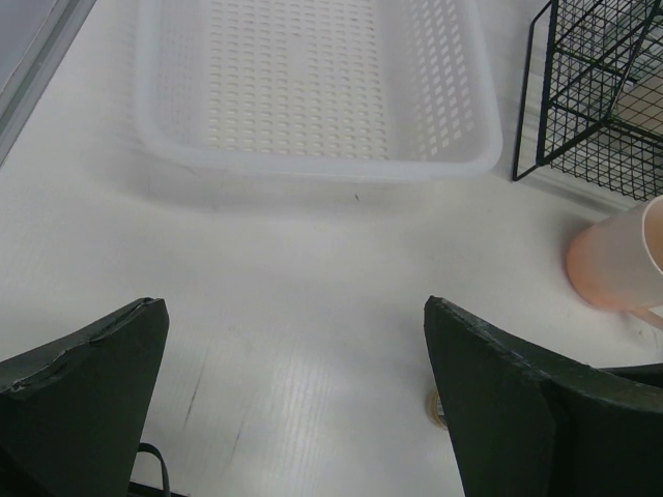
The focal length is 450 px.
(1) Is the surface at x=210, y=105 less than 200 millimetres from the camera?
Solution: no
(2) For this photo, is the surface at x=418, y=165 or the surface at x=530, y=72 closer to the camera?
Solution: surface at x=418, y=165
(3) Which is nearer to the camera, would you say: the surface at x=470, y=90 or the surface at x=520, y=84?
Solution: surface at x=470, y=90
